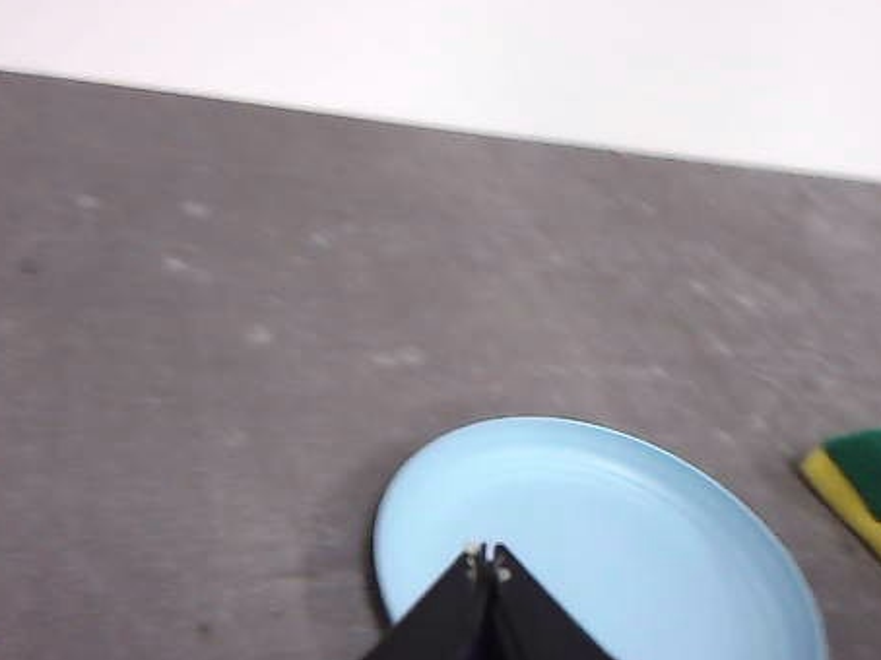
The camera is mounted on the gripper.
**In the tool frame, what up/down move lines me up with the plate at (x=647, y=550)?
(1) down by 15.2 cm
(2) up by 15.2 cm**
(1) down by 15.2 cm

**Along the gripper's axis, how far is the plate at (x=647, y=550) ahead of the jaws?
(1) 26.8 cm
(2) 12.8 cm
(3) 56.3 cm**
(1) 26.8 cm

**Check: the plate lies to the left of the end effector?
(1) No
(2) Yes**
(1) No

